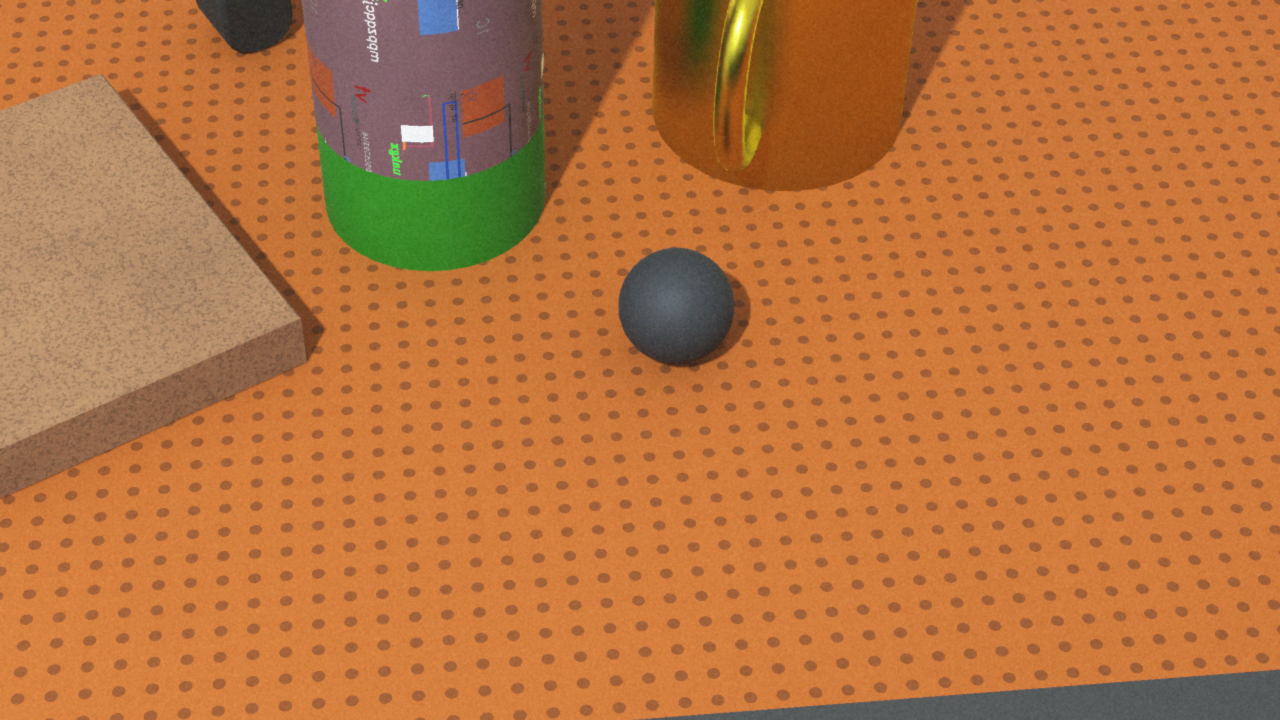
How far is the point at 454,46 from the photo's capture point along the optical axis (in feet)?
2.19

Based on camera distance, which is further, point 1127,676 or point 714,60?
point 714,60

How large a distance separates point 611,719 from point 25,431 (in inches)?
7.71

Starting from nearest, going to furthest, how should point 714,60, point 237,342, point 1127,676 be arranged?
point 1127,676
point 237,342
point 714,60

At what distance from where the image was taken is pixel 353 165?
0.71 metres

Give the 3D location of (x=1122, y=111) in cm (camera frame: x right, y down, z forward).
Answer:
(17.6, -9.0, 79.6)

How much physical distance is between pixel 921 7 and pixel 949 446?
227 mm

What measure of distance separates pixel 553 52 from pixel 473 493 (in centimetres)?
21.8

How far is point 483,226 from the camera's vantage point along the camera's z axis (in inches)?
28.47

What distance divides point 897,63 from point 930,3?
102 mm

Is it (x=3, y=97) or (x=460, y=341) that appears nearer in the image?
(x=460, y=341)

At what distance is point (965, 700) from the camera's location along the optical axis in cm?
40.8

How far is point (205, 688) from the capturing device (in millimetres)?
611

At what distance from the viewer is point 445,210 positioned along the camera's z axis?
712 mm

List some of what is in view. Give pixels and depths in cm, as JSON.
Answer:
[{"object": "mug", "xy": [795, 87], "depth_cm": 72.9}]

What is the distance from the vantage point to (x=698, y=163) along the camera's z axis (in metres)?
0.77

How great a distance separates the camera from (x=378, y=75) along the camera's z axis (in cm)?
67.4

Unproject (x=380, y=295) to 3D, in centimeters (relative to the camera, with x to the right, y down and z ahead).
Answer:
(-8.6, -2.1, 72.2)
